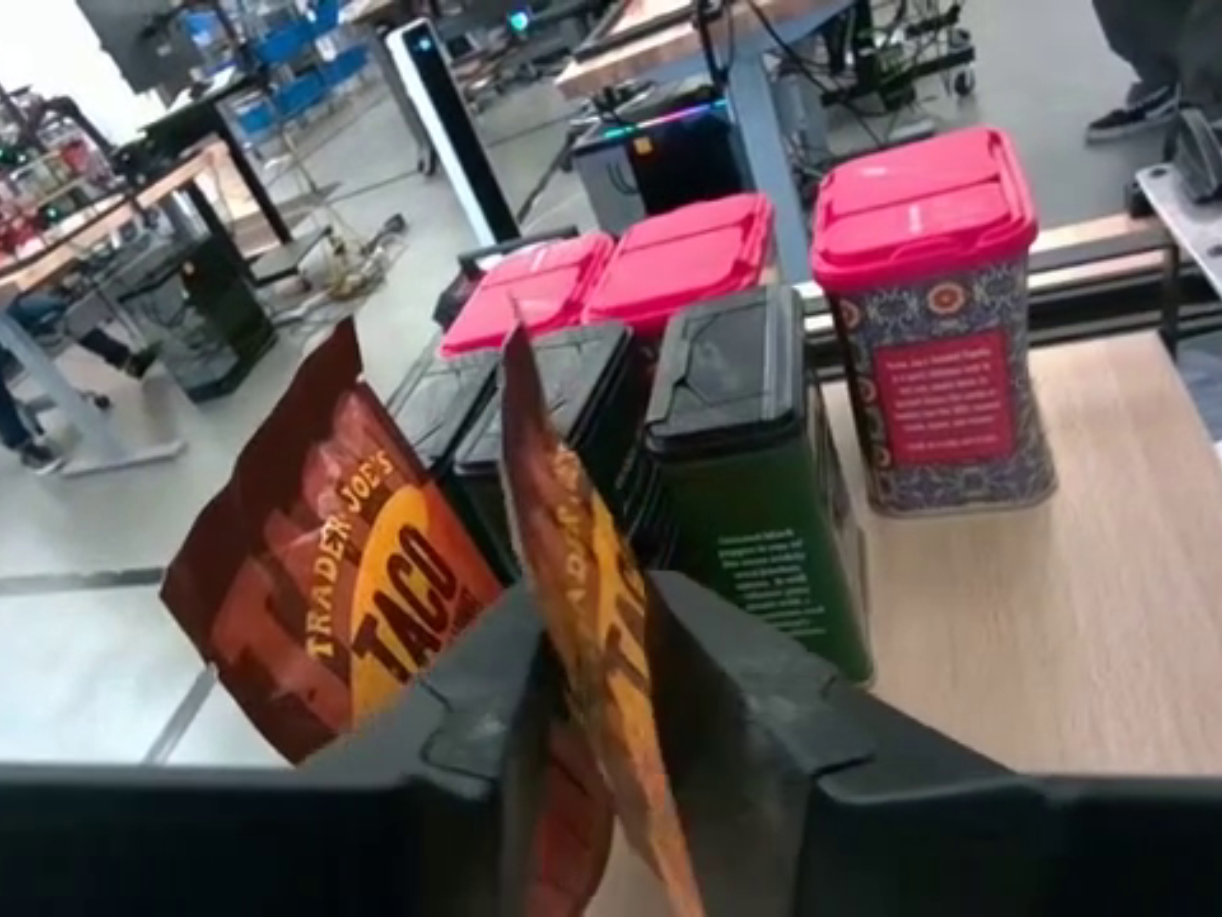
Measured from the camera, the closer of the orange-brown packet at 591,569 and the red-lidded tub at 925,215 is the orange-brown packet.
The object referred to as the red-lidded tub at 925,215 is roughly 10 centimeters long.
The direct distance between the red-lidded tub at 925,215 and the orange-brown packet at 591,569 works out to 14 centimeters.
